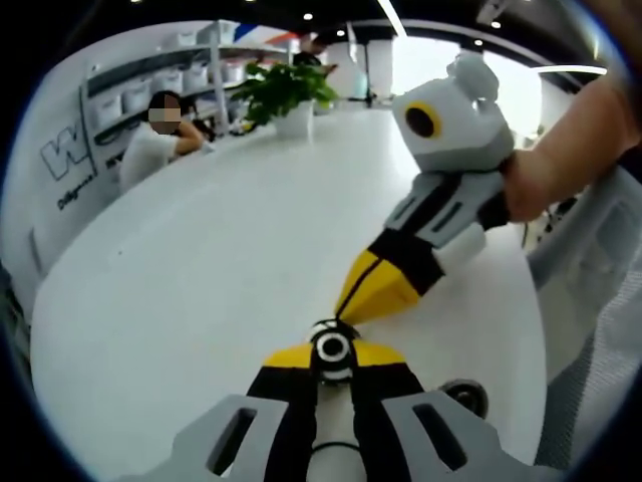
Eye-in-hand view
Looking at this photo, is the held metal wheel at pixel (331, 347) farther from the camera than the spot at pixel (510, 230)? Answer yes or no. No
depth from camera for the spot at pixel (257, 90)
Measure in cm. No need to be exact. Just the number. 52
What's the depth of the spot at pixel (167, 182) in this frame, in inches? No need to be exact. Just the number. 21
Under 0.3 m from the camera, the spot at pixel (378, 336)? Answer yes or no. Yes
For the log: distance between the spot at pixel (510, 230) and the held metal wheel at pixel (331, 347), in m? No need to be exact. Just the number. 0.29
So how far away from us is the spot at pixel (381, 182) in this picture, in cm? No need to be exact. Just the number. 34
